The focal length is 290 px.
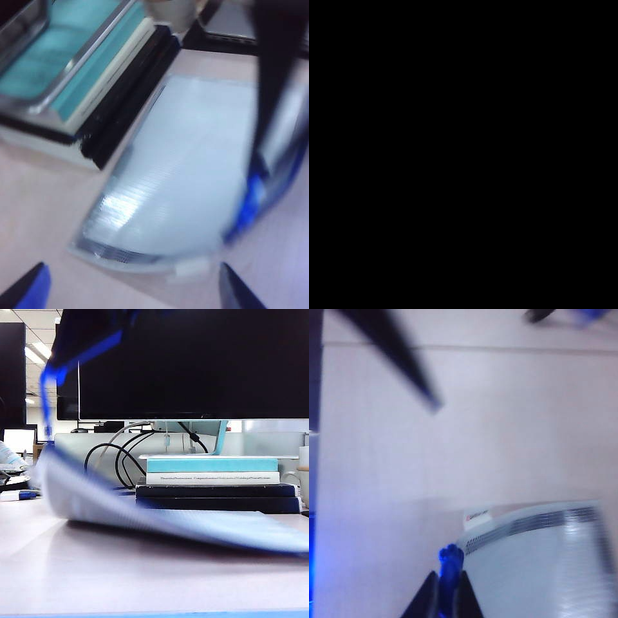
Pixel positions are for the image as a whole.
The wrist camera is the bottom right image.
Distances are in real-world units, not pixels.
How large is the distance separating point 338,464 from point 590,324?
0.385 m

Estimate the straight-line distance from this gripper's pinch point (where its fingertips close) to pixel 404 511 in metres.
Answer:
0.209

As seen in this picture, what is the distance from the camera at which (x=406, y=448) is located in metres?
0.317

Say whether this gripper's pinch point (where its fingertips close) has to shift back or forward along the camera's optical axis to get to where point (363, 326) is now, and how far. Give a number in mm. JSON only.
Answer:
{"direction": "back", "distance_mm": 18}

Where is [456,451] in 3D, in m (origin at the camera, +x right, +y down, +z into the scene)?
(-0.008, -0.013, 0.325)

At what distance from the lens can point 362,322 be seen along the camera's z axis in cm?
7.8

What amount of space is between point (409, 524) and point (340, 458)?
0.098m

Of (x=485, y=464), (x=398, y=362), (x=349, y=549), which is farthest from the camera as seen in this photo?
(x=485, y=464)

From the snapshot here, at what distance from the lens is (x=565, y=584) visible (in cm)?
30.0

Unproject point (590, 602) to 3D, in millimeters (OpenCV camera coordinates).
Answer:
(132, 144, 299)

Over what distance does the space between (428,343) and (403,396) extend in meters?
0.081

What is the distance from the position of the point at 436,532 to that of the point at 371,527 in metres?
0.062

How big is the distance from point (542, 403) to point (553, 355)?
0.249 feet

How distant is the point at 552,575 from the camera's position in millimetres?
301

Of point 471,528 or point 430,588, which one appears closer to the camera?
point 430,588

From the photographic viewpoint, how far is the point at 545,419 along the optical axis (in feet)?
1.170

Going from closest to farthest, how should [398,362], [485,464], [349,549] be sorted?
1. [398,362]
2. [349,549]
3. [485,464]

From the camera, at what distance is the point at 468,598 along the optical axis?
81 millimetres

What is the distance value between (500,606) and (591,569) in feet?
0.351

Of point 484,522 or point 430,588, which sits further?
point 484,522

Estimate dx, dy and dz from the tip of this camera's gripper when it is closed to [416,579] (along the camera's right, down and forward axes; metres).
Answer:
(-0.040, 0.073, 0.185)

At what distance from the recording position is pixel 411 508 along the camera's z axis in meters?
0.299

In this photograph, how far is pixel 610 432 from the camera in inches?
14.42

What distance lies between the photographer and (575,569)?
30.6 cm

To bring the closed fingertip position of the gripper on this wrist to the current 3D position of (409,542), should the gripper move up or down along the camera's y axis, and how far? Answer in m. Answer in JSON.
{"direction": "down", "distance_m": 0.041}

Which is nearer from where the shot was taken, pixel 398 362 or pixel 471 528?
pixel 398 362

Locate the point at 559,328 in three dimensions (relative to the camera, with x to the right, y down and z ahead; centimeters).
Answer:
(13.3, -18.9, 40.3)
